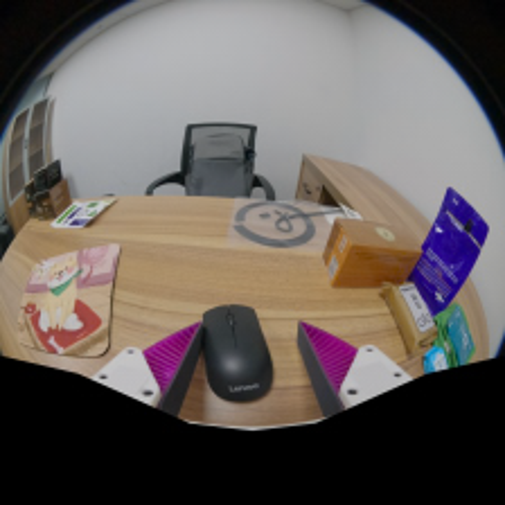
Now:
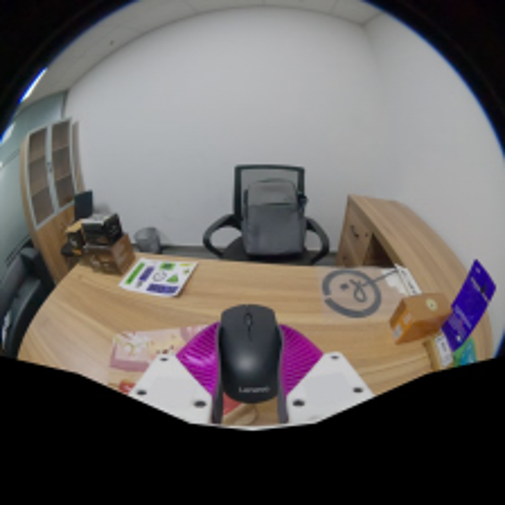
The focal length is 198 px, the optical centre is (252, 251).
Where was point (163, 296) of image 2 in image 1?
[78, 227]
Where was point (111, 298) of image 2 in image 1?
[43, 236]
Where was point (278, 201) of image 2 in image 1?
[224, 155]
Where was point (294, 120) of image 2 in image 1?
[255, 85]
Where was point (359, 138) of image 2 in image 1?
[323, 105]
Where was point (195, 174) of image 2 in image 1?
[152, 138]
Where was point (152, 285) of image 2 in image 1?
[75, 220]
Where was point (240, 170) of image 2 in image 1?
[190, 129]
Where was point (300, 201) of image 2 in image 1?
[248, 156]
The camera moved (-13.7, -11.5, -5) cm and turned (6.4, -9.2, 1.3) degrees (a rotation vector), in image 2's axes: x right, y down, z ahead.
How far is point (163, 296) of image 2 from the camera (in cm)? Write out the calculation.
In image 1: (78, 227)
Lens distortion: too large to triangulate
Depth ~ 42.7 cm
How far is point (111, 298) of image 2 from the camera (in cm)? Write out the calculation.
In image 1: (43, 236)
Lens distortion: too large to triangulate
Depth ~ 40.5 cm
